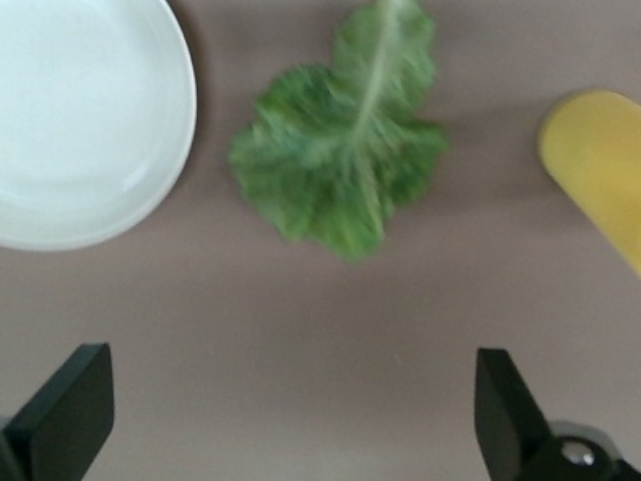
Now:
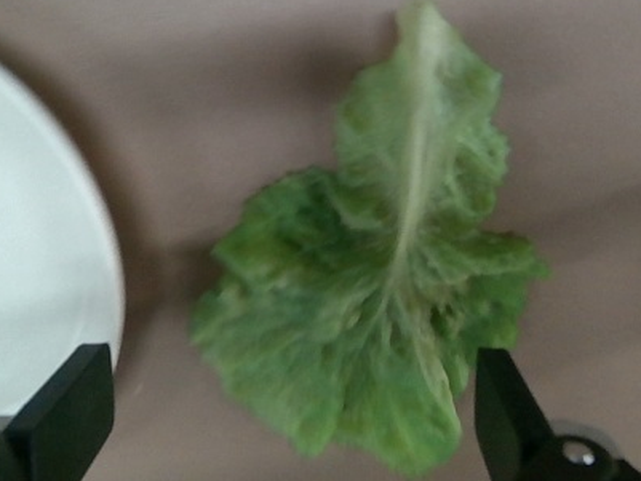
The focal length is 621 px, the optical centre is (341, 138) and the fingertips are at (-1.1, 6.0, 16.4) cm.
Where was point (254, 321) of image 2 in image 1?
[269, 151]
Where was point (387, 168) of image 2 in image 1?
[362, 69]
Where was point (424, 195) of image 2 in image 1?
[381, 88]
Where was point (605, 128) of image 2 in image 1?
[495, 67]
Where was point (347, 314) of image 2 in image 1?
[326, 154]
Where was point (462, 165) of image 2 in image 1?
[405, 73]
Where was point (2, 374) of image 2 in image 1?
[104, 165]
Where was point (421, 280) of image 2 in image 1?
[372, 140]
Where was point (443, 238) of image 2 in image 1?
[389, 116]
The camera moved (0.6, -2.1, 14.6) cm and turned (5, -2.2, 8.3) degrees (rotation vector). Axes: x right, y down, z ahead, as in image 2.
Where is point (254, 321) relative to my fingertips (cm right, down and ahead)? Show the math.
In image 1: (269, 151)
Lens distortion: small
With the camera's turn undone = (269, 151) rotated by (-5, 2.2, -8.3) degrees = (299, 214)
Disparity in y = 214 - 321 = -107 px
Pixels from centre = 214 - 138 = 76 px
Depth = (focal length * move down - pixels from centre * move ahead) / disparity = (621 * (-2.1) - 76 * 14.6) / (-107) = (-1304.1 - 1109.6) / (-107) = -2413.7 / (-107) = 22.6 cm
Right of the camera = (x - centre x) * depth / focal length = (254 - 341) * 22.6 / 621 = -3.2 cm
Down from the camera = (y - centre y) * depth / focal length = (321 - 138) * 22.6 / 621 = 6.7 cm
Offset = (right, down, depth) - fingertips = (-3.2, 6.7, 22.6) - (-1.1, 6.0, 16.4) = (-2.1, 0.7, 6.2) cm
Would closing now pinch that exact spot? no
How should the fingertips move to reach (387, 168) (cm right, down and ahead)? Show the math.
In image 1: (362, 69)
Lens distortion: small
With the camera's turn undone = (362, 69) rotated by (-5, 2.2, -8.3) degrees = (379, 119)
Disparity in y = 119 - 168 = -49 px
Pixels from centre = 119 - 138 = -19 px
Depth = (focal length * move down - pixels from centre * move ahead) / disparity = (621 * (-2.1) - (-19) * 14.6) / (-49) = (-1304.1 - (-277.4)) / (-49) = -1026.7 / (-49) = 21.0 cm
Right of the camera = (x - centre x) * depth / focal length = (387 - 341) * 21.0 / 621 = 1.6 cm
Down from the camera = (y - centre y) * depth / focal length = (168 - 138) * 21.0 / 621 = 1.0 cm
Offset = (right, down, depth) - fingertips = (1.6, 1.0, 21.0) - (-1.1, 6.0, 16.4) = (2.7, -5.0, 4.6) cm
Would closing now pinch that exact spot? no
